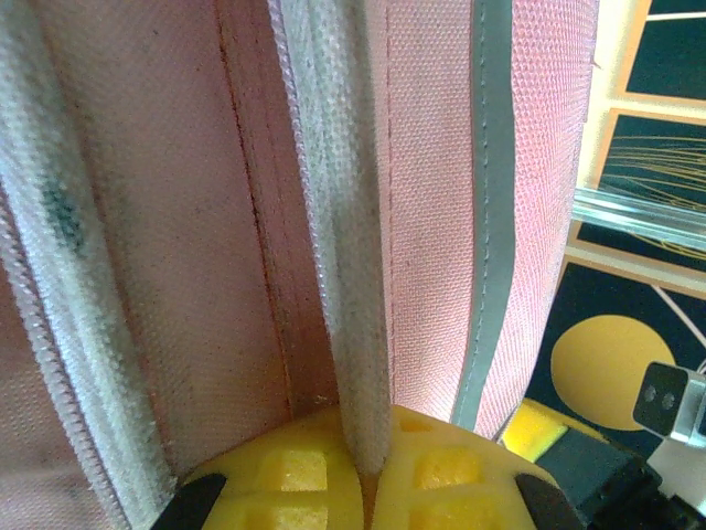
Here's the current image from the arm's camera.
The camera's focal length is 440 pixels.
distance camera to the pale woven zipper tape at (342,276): 6 centimeters
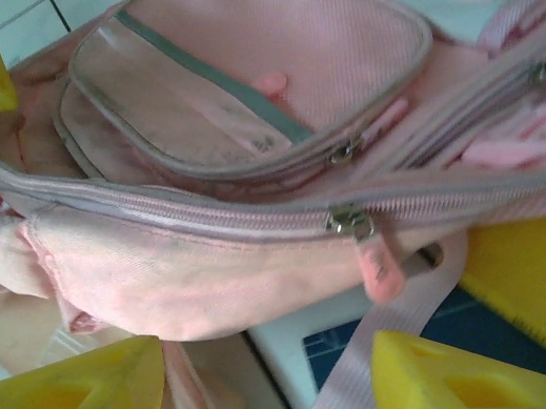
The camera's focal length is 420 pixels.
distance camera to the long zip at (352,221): 13 centimeters
